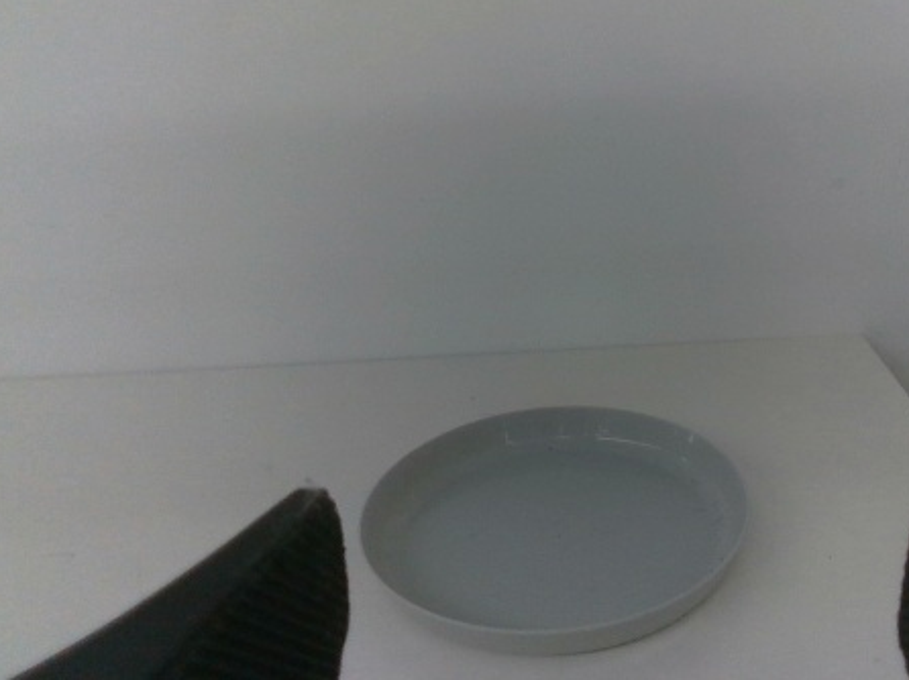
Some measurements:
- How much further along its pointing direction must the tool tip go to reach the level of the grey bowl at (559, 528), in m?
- 0.289 m ahead.
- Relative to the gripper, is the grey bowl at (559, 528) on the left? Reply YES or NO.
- YES
